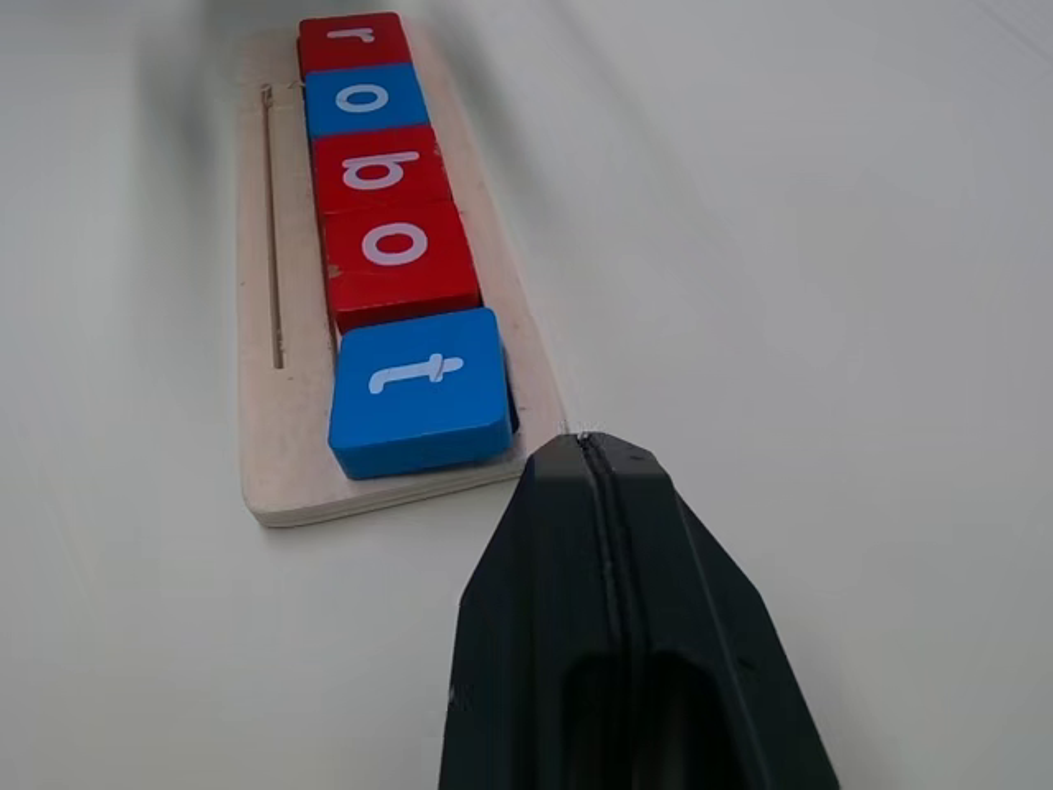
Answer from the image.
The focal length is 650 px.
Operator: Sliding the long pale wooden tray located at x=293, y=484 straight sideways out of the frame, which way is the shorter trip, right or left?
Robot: left
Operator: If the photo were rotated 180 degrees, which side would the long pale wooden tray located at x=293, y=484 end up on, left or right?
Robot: right
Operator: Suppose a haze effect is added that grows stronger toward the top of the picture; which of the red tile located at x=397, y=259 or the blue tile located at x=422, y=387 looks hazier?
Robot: the red tile
